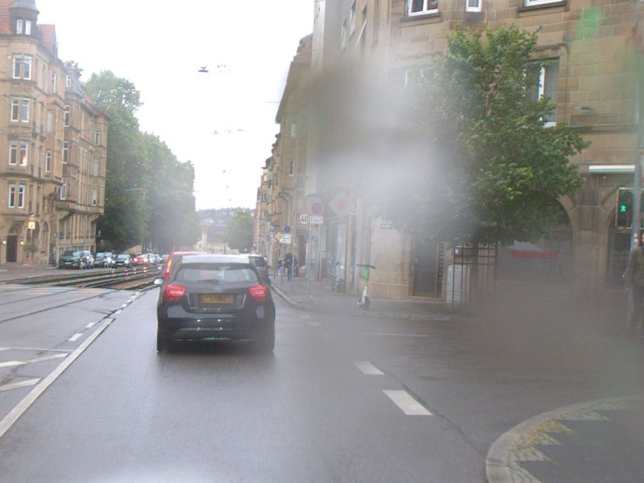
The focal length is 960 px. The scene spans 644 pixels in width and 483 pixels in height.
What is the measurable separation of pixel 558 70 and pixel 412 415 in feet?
71.9

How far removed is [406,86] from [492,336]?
987cm

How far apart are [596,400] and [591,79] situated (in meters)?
19.8

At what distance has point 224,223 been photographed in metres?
13.7

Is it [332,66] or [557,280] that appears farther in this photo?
[332,66]

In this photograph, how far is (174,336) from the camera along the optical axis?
13.5m

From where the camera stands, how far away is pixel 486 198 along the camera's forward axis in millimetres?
22513

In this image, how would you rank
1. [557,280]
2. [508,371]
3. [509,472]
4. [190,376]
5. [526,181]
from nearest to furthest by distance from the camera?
[509,472]
[190,376]
[508,371]
[526,181]
[557,280]

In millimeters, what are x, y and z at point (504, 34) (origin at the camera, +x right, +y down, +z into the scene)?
(5511, -5982, 29393)

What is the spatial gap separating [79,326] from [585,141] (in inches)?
518

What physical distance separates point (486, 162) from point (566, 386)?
13.5m

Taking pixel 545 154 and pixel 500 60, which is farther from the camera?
pixel 500 60

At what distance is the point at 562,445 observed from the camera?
284 inches

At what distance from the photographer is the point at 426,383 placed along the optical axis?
1084 centimetres

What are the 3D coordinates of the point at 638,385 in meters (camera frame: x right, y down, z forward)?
(3.39, 1.47, 10.47)

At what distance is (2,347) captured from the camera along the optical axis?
14106 millimetres

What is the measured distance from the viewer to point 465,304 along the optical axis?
24.7 metres

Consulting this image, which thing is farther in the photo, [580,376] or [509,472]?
[580,376]

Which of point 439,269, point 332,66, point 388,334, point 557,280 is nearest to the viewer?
point 388,334

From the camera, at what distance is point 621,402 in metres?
9.19

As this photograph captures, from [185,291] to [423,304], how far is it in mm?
14980

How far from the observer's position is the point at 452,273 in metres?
30.0

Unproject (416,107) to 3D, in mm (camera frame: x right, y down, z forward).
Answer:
(2318, -3159, 23878)
